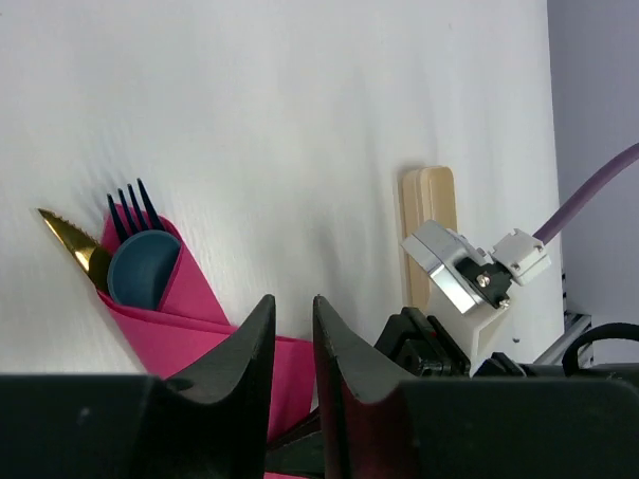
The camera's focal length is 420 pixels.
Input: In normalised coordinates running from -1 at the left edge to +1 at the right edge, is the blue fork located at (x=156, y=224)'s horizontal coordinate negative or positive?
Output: negative
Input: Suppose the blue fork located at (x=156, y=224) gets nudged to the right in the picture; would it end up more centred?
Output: yes
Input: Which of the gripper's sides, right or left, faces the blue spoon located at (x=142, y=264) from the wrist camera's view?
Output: left
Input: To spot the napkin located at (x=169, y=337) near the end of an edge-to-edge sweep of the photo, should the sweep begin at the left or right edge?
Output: right
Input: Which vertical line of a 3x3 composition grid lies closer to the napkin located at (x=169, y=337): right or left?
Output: left
